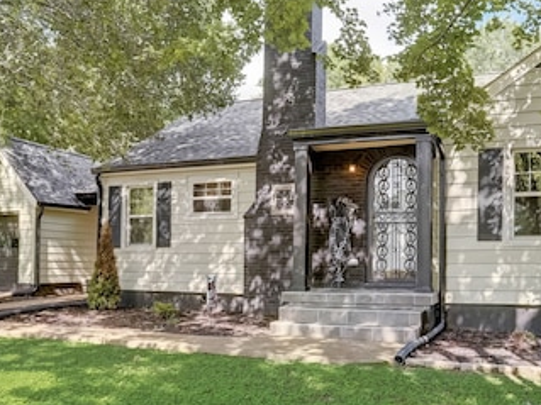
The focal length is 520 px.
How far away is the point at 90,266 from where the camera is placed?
15258 mm

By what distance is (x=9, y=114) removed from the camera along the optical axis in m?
12.5

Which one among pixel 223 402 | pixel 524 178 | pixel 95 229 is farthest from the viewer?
pixel 95 229

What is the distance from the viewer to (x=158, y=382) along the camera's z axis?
17.5 ft

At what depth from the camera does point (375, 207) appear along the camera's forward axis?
32.2ft

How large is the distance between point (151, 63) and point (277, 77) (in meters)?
2.45

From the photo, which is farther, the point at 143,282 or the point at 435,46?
the point at 143,282

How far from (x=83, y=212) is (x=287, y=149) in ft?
25.1

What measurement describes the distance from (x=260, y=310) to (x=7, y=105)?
581 cm

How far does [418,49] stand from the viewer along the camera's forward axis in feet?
17.6

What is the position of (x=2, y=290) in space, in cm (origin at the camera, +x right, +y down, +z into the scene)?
(-715, 241, 1469)

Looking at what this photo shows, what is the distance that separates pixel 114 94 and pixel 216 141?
2945 mm

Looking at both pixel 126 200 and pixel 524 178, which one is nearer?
pixel 524 178

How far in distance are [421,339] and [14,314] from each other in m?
7.74

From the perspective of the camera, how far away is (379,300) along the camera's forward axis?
7.92 meters

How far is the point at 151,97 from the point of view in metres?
9.70

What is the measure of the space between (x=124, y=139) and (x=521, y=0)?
23.0 feet

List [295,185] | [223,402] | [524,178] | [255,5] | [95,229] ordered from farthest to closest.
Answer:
[95,229], [295,185], [524,178], [255,5], [223,402]

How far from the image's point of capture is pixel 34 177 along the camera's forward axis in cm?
1473

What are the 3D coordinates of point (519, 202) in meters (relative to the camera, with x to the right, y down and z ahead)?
(3.89, 0.00, 7.85)

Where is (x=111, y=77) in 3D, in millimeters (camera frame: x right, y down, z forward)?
(-2621, -2074, 9124)

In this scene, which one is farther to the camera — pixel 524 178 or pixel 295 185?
pixel 295 185

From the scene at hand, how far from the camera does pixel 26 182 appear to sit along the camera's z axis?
46.7ft
